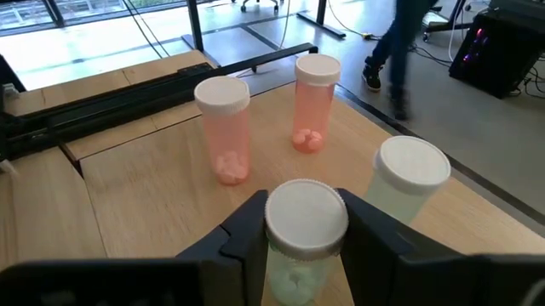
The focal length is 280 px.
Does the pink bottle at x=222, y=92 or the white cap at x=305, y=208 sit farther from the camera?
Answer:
the pink bottle
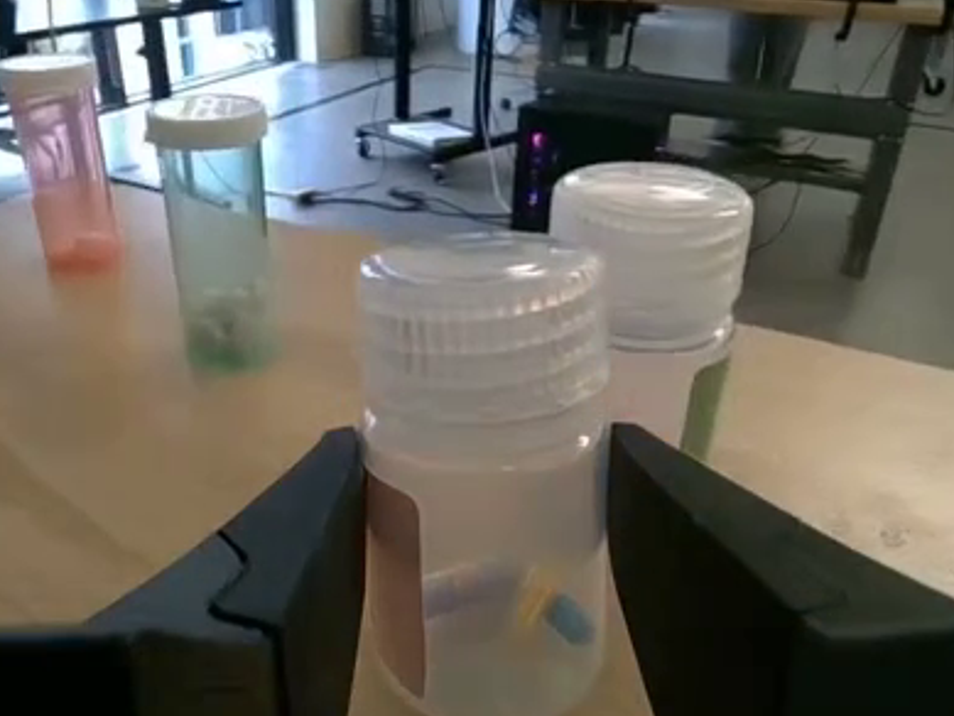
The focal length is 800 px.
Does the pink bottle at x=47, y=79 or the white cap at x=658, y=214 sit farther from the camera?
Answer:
the pink bottle
